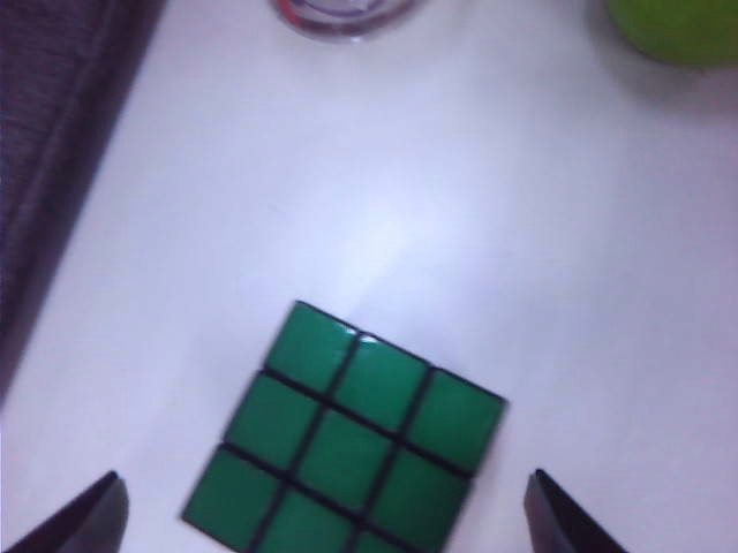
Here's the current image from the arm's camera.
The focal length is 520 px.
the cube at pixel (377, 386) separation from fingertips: 3.3 centimeters.
